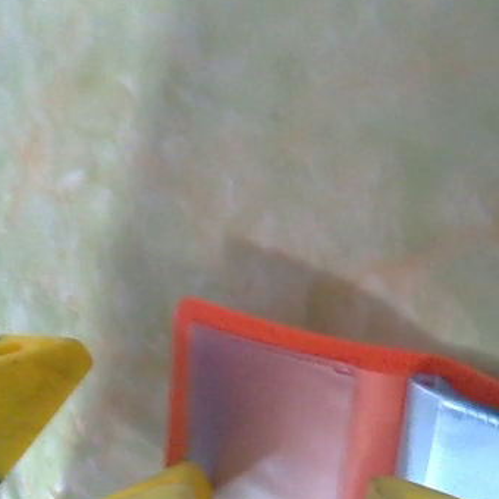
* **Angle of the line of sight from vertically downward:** 49 deg
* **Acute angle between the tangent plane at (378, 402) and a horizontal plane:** 24 deg
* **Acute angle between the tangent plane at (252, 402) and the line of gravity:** 86 deg
